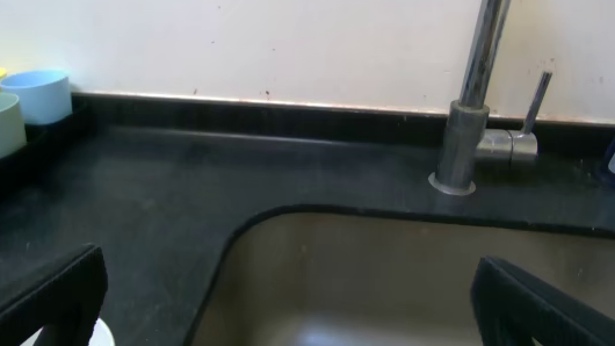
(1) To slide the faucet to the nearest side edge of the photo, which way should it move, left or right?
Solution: right
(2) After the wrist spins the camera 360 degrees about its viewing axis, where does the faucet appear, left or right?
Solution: right
